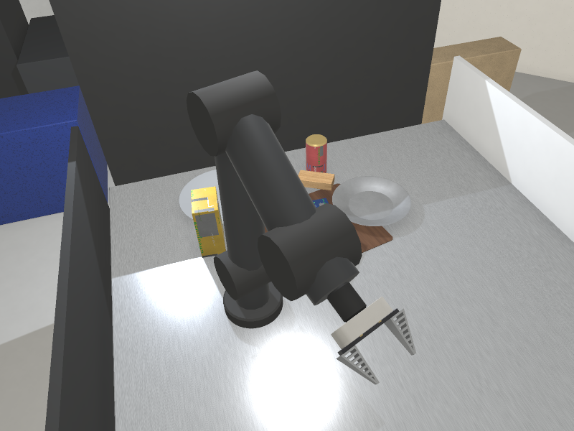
Looking through the camera, the block at (316, 179) is about 5 feet away.
The distance between the lens and the spot at pixel (219, 242) is 4 feet.
Looking through the camera, the box at (207, 221) is about 4 feet away.
